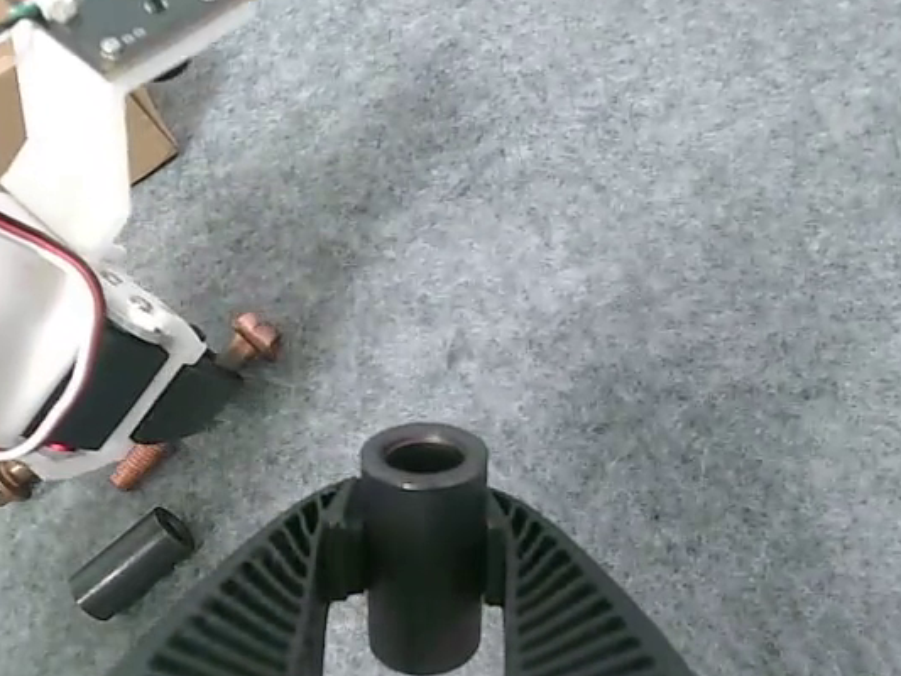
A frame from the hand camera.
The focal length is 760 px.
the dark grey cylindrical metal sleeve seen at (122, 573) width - 1.8 centimetres.
